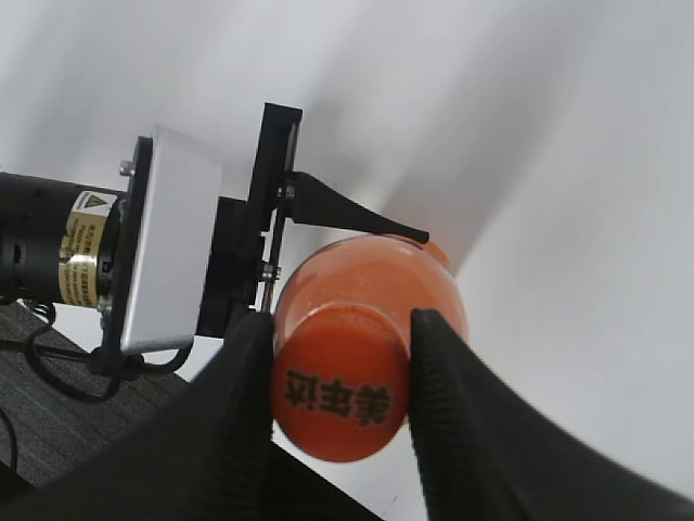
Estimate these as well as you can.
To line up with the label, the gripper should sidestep left.
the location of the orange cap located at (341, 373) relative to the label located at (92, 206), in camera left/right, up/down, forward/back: 10.9cm to the right, 4.0cm down and 12.7cm back
